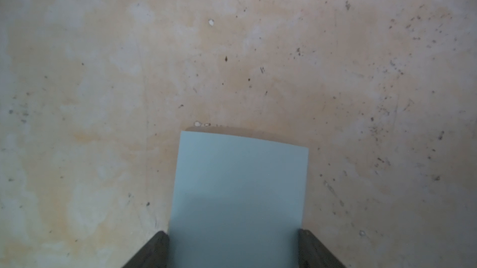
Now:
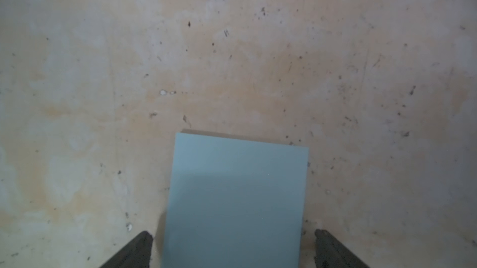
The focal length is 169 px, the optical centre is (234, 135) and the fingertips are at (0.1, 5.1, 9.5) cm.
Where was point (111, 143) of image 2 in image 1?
[141, 173]
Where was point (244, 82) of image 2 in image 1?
[279, 118]
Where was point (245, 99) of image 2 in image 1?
[280, 136]
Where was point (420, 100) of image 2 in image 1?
[449, 145]
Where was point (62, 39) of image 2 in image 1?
[97, 65]
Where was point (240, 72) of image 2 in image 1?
[275, 108]
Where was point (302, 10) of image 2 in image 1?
[336, 53]
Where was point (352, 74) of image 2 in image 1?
[383, 117]
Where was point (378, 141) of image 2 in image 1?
[410, 184]
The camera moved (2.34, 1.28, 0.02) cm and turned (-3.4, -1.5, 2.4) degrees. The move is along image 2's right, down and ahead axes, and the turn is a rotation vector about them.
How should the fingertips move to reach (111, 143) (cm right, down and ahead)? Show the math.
Same point in image 1: (141, 173)
Lens distortion: small
Without the rotation = (141, 173) rotated by (3.4, 1.5, -2.4) degrees = (149, 166)
Disparity in x = 149 - 111 = 38 px
Pixels from centre = 149 - 234 = -85 px
Depth = (focal length × move right - pixels from centre × move ahead) / disparity = (169 × 2.34 - (-85) × 0.02) / 38 = (395.46 - (-1.7)) / 38 = 397.16 / 38 = 10.5 cm
Right of the camera = (x - centre x) × depth / focal length = (111 - 234) × 10.5 / 169 = -7.6 cm
Down from the camera = (y - centre y) × depth / focal length = (143 - 135) × 10.5 / 169 = 0.5 cm
From the fingertips = (right, down, depth) - fingertips = (-7.6, 0.5, 10.5) - (0.1, 5.1, 9.5) = (-7.7, -4.6, 1.0) cm
Between the fingers? no
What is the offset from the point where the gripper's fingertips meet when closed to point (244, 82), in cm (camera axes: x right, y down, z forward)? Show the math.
Same point in image 1: (279, 118)
Lens distortion: small
Without the rotation = (279, 118) rotated by (3.4, 1.5, -2.4) degrees = (283, 106)
Disparity in x = 283 - 244 = 39 px
Pixels from centre = 283 - 234 = 49 px
Depth = (focal length × move right - pixels from centre × move ahead) / disparity = (169 × 2.34 - 49 × 0.02) / 39 = (395.46 - 0.98) / 39 = 394.48 / 39 = 10.1 cm
Right of the camera ≈ 0.6 cm
Down from the camera ≈ -3.0 cm
From the fingertips = (right, down, depth) - fingertips = (0.6, -3.0, 10.1) - (0.1, 5.1, 9.5) = (0.5, -8.1, 0.6) cm
Between the fingers? no
